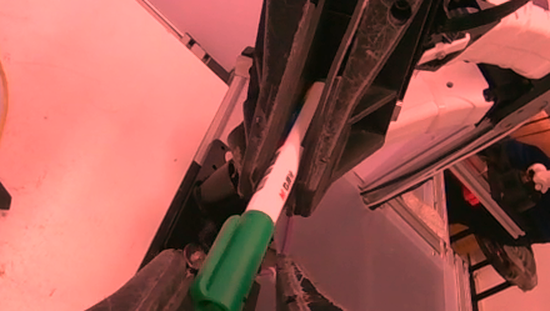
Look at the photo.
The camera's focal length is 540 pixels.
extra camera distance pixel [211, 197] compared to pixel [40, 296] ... 6 inches
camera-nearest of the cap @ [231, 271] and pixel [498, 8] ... the cap @ [231, 271]
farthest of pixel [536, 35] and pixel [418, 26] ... pixel [536, 35]
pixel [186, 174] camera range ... 24 inches
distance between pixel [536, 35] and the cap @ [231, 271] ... 16 inches
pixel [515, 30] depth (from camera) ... 17 inches
